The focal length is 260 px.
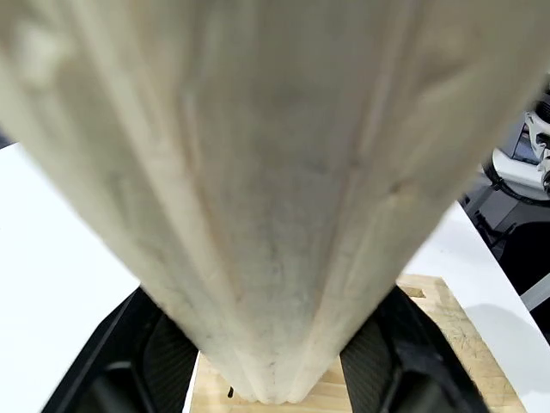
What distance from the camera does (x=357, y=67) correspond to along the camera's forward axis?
0.035 m

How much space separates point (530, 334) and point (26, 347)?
0.472 m

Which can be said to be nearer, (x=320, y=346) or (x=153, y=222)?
(x=153, y=222)

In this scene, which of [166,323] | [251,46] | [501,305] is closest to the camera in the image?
[251,46]

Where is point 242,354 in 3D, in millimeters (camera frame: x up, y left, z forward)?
(-34, 8, 68)

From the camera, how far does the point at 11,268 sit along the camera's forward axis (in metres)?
0.229

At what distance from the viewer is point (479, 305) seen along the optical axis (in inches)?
11.79

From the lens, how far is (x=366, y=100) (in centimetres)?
3.7

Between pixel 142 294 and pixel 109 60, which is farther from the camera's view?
pixel 142 294

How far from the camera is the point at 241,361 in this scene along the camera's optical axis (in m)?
0.078

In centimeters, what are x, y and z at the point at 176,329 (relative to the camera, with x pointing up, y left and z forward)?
(-2.5, 2.3, 6.2)

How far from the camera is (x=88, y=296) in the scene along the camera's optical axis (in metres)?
0.225

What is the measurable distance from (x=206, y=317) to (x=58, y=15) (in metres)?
0.057

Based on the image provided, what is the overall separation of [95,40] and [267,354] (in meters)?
0.073

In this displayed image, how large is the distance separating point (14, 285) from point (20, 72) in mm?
269

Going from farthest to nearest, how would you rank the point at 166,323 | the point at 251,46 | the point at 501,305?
the point at 501,305
the point at 166,323
the point at 251,46

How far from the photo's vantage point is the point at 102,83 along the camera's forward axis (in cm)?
3.6

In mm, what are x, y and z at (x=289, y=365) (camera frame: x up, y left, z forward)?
(-43, -4, 81)

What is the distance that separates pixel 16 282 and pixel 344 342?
28.5cm

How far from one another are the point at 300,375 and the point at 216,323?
0.193 feet

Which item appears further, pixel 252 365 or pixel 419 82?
pixel 252 365

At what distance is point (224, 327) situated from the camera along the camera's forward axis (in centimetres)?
6.0

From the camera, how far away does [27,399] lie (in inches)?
6.45
